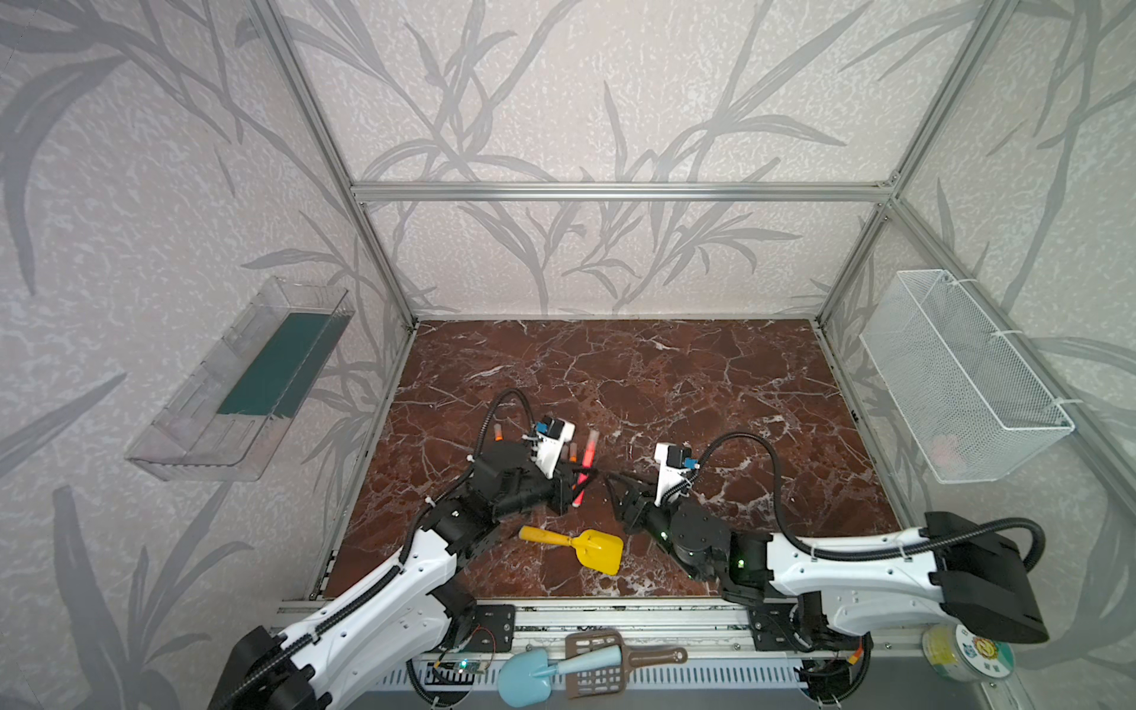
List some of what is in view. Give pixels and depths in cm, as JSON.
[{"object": "yellow toy shovel", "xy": [598, 550], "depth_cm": 82.4}, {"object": "white wire mesh basket", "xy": [970, 397], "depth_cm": 64.6}, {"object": "brown toy sieve scoop", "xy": [613, 680], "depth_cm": 71.1}]
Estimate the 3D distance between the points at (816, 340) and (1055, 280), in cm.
56.1
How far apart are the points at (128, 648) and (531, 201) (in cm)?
95.9
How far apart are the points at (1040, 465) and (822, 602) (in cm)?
40.7
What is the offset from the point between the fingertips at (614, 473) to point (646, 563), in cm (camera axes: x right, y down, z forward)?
6.4, 19.7, 9.6
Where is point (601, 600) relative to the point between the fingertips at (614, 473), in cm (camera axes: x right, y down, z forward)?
-2.1, 24.6, 5.9
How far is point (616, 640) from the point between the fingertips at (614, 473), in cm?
27.8
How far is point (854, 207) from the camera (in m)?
1.025
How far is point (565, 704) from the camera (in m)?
0.689
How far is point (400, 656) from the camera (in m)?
0.567
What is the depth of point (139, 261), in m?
0.543
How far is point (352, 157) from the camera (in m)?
0.914
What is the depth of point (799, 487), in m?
0.926
